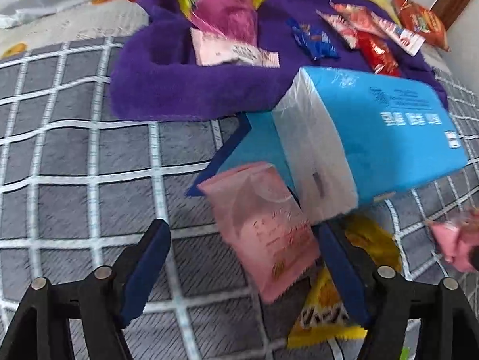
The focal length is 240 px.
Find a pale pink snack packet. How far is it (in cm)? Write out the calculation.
Pixel: (259, 217)
Edge pixels: (231, 246), (297, 204)
Size in pixels = sqrt((297 - 231)^2 + (246 - 204)^2) = 78 px
Real size ≈ 4.2 cm
Depth = focal length * real size / size in pixels = 240 * 4.2 / 78 = 12.9 cm
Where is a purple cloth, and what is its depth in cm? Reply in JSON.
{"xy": [158, 81], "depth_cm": 13.5}
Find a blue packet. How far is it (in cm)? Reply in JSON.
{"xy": [309, 38], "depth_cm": 20.6}
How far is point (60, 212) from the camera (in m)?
0.113
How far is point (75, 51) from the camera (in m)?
0.158
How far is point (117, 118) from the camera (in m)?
0.151
